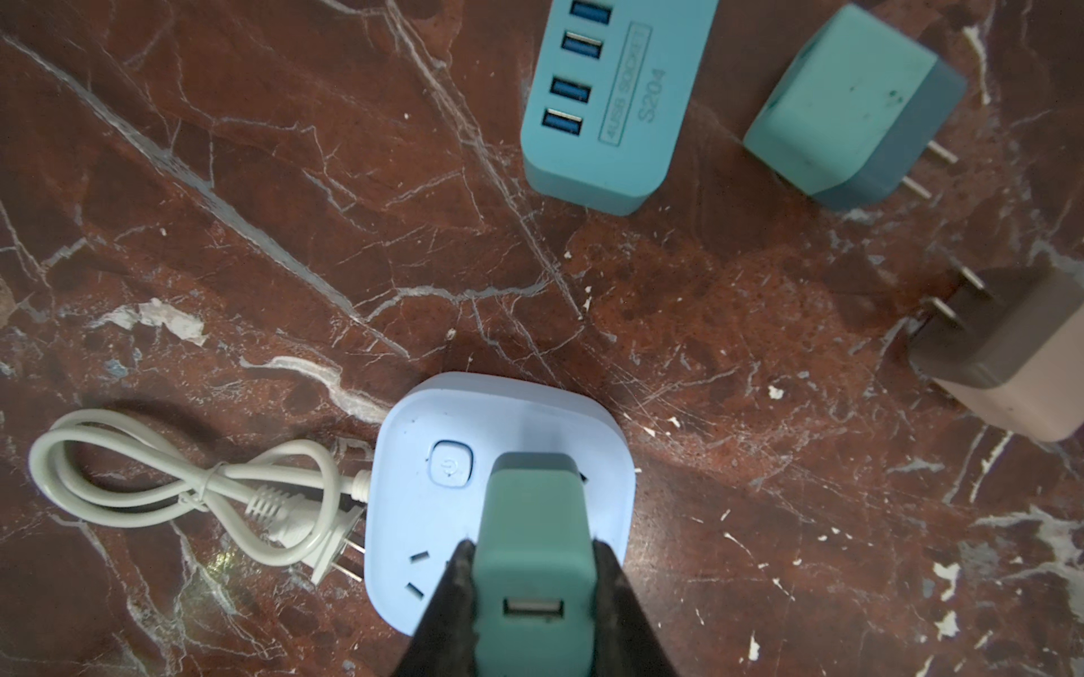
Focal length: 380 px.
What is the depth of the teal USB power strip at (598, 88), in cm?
12.0
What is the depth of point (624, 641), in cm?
6.4
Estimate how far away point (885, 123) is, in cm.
12.0
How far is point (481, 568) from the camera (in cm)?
7.8
